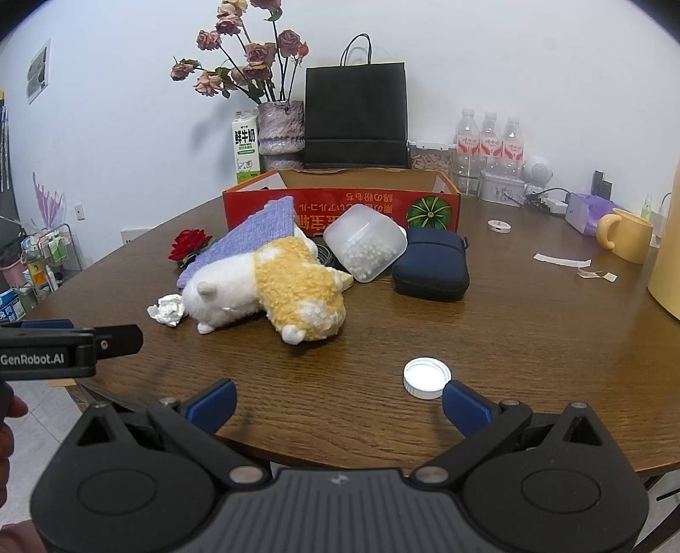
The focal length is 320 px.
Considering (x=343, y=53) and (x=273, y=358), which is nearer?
(x=273, y=358)

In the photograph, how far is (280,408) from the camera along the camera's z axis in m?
0.181

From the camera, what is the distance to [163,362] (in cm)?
21.5

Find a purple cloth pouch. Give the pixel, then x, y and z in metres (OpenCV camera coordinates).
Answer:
[251, 234], at (-0.098, -0.080, 0.330)

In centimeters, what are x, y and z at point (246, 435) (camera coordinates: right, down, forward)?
(-5.3, 7.2, 16.3)

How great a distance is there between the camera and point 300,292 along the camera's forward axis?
206 mm

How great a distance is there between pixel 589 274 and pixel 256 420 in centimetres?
43.0

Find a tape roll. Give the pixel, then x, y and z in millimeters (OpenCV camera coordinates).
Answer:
(499, 226), at (257, -131, 455)

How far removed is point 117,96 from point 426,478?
1523 millimetres

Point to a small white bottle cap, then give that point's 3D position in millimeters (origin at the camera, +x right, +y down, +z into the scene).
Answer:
[426,376], at (52, 42, 185)

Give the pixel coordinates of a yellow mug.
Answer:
(625,236)

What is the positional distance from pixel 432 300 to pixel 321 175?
1.372 ft

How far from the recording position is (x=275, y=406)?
18.2 cm

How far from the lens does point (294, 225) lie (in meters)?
0.339

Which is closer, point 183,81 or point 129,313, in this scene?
point 129,313

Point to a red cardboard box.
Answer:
[340, 205]

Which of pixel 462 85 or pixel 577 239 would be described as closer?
pixel 577 239

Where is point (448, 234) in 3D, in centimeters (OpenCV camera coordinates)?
(12.4, -8.4, 34.2)

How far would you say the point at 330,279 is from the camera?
0.702ft

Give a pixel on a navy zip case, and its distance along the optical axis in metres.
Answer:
(430, 266), 0.283 metres

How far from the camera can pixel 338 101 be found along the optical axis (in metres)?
0.649

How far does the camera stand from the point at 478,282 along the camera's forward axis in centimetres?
30.9

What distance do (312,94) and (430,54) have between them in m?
0.336
